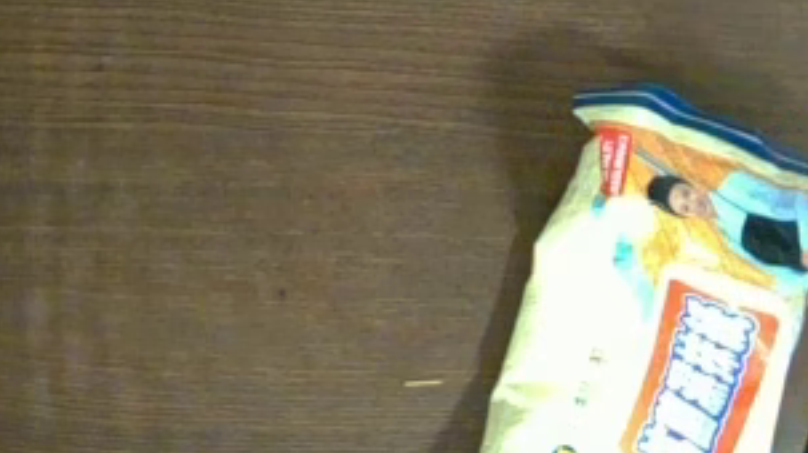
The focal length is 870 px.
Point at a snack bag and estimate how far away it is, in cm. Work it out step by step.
Position in the image: (705, 233)
Opposite edges: (515, 330), (776, 406)
Span in the image = √((776 - 515)² + (406 - 330)²) = 272 px
Real span ≈ 10.8 cm
Distance from the camera = focal length · real span / span in the image = 870 · 10.8 / 272 = 34.5 cm
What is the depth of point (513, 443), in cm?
35.2
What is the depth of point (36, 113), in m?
0.376
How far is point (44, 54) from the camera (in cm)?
37.9
